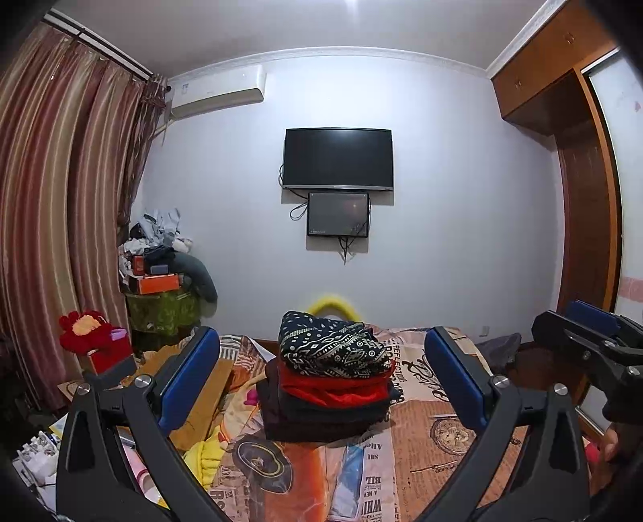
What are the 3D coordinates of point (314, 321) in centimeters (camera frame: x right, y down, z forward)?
(-1.8, 14.2, 54.4)

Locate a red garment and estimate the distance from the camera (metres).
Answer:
(333, 387), 0.409 metres

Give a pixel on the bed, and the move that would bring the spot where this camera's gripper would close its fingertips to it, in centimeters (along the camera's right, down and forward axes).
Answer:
(437, 446), offset (24.0, 35.4, 22.8)

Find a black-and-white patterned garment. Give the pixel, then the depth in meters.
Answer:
(330, 345), 0.412 meters

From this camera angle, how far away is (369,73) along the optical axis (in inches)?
58.81

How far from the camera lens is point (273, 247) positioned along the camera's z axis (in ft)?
5.45

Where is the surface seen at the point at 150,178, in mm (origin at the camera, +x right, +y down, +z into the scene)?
(-1500, -708, 1695)

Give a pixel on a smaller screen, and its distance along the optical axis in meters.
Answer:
[337,214], 1.536 meters

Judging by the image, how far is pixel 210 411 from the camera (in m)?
0.57

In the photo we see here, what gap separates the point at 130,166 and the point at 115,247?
2.289 ft

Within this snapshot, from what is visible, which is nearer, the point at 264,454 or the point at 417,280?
the point at 264,454

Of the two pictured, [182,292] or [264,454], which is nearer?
[264,454]

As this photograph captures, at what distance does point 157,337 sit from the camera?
1.33 metres

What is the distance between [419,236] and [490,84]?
5.462ft

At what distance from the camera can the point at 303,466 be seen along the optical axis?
35.7 cm

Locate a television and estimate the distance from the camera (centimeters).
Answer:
(337,159), 150.7 centimeters

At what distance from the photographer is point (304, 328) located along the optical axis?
18.86 inches

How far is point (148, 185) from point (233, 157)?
0.87m

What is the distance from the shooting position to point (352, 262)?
1629 millimetres

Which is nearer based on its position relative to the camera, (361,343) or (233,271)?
(361,343)

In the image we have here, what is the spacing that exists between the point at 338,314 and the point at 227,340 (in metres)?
0.80

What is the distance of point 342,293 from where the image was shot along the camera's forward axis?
5.420 ft
